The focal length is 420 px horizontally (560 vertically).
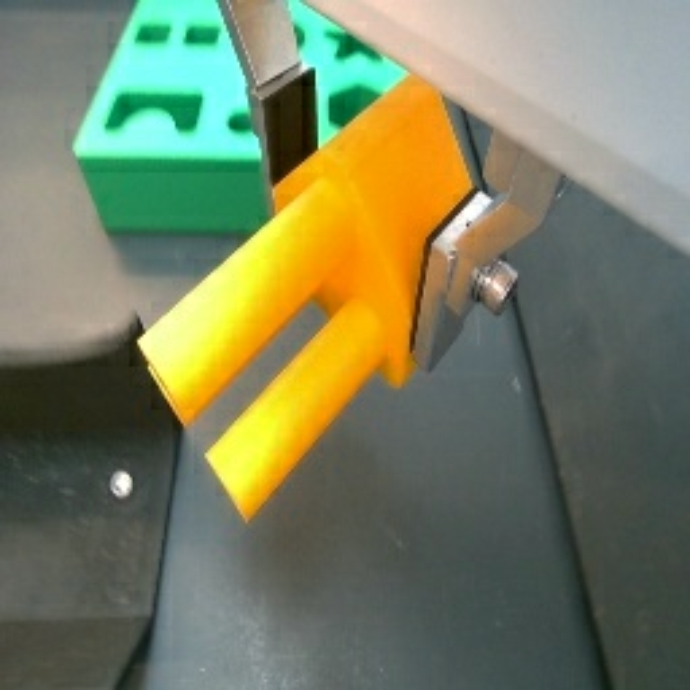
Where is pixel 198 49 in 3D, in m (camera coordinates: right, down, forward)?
(-0.108, -0.173, 0.325)

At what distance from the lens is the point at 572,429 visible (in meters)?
0.227

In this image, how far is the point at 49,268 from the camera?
285 millimetres

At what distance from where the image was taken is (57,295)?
27.6 cm

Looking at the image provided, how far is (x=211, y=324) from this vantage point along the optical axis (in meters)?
0.116

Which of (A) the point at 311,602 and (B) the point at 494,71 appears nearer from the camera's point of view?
(B) the point at 494,71

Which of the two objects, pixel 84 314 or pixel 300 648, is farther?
pixel 84 314

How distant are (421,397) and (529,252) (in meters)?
0.111

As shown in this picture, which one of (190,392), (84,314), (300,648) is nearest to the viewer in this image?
(190,392)

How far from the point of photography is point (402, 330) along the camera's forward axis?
14.3cm

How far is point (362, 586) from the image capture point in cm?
20.3

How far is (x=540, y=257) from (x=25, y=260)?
1.146 ft

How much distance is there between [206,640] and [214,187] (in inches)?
7.99

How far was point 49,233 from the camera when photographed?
0.985ft

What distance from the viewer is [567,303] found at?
0.251m

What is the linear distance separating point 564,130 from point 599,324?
20.5 centimetres

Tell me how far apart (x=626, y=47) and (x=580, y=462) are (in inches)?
7.99

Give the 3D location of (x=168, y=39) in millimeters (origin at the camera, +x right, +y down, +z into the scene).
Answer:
(-141, -192, 348)

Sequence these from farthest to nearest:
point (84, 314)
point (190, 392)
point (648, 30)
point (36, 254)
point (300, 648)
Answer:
point (36, 254)
point (84, 314)
point (300, 648)
point (190, 392)
point (648, 30)

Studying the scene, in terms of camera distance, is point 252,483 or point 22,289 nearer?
point 252,483

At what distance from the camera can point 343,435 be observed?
0.239 m

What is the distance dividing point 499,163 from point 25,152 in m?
0.389

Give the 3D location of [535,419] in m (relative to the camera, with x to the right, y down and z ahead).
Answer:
(0.117, 0.033, 0.248)
